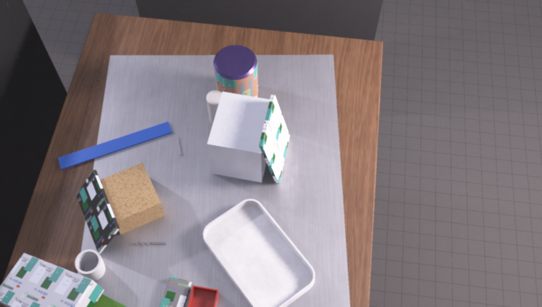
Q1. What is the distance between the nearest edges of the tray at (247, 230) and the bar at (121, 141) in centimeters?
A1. 19.1 cm.

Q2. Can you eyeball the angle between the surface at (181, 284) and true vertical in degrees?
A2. 90 deg.

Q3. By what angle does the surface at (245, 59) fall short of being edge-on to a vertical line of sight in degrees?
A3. 90 deg.

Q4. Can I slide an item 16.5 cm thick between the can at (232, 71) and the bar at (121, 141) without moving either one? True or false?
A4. False.

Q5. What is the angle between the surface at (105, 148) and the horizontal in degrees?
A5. 0 deg.

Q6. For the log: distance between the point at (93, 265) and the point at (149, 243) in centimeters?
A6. 9.3 cm.

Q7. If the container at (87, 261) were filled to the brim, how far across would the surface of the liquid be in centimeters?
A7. 3.3 cm.

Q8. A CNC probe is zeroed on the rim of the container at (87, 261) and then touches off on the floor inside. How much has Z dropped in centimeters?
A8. 3.6 cm.

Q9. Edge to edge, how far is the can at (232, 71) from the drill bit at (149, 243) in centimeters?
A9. 26.8 cm.

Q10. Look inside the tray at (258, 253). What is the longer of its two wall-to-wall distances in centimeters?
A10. 17.4 cm.

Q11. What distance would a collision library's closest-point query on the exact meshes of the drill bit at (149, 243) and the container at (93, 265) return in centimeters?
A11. 5.5 cm.

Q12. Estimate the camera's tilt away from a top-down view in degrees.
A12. 29 deg.

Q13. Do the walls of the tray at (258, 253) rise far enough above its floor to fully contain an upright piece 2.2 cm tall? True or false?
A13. False.

